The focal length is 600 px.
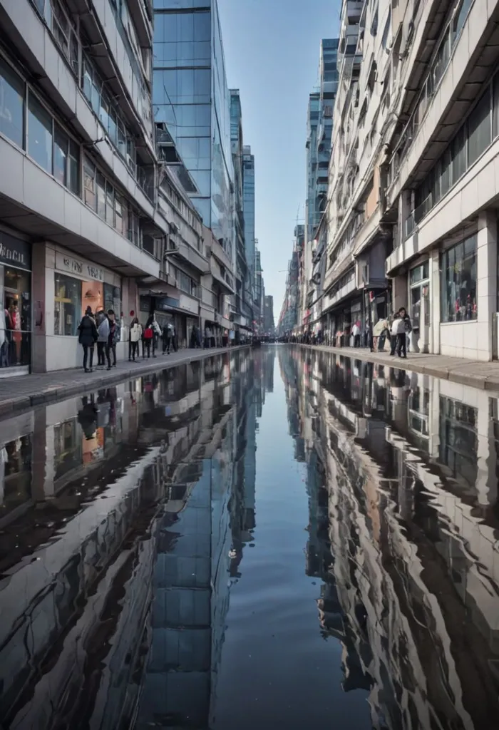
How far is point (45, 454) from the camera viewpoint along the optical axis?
648 centimetres

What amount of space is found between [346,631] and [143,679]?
854mm

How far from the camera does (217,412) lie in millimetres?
9875

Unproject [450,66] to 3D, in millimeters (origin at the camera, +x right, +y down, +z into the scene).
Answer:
(6797, -10069, 20312)

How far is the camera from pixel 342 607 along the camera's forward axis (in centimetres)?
271

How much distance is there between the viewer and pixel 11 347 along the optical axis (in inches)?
680

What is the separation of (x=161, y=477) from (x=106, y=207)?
22.4m

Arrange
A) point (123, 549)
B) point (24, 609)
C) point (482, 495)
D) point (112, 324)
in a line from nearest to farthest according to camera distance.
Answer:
1. point (24, 609)
2. point (123, 549)
3. point (482, 495)
4. point (112, 324)

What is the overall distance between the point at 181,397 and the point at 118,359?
18150 millimetres

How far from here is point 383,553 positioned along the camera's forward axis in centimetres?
329

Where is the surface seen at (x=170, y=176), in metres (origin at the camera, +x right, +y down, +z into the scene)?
(-5.80, -13.77, 43.94)

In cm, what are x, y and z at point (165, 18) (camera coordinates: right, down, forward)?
(-963, -3946, 6862)

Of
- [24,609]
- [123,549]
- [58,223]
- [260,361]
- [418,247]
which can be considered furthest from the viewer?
[260,361]

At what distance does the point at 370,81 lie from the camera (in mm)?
41062

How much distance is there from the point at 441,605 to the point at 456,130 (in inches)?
924

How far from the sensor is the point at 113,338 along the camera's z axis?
22.7 metres

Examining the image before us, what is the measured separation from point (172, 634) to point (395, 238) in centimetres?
3439

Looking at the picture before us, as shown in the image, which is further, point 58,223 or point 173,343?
point 173,343

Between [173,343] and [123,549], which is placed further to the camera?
[173,343]

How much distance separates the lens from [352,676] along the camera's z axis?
2.15 m

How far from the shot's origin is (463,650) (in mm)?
2246

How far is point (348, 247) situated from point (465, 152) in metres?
31.3

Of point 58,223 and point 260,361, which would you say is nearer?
point 58,223
